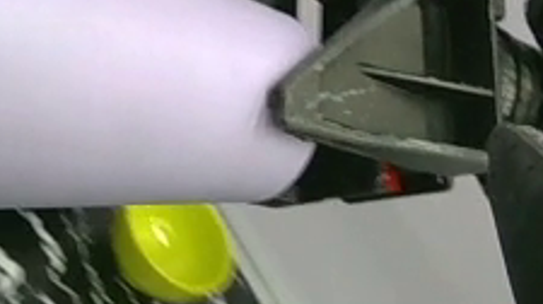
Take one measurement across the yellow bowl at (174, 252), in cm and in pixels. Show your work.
True span ≈ 10.3 cm
Edges: (117, 256), (233, 250)
Apparent span = √((233 - 117)² + (256 - 250)²) = 116 px
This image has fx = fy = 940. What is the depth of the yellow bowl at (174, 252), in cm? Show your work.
Depth = focal length · true span / apparent span = 940 · 10.3 / 116 = 83.5 cm
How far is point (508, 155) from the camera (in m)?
0.14
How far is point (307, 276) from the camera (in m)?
0.97
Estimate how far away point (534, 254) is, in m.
0.13
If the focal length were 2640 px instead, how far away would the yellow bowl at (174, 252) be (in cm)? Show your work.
Depth = focal length · true span / apparent span = 2640 · 10.3 / 116 = 234.4 cm
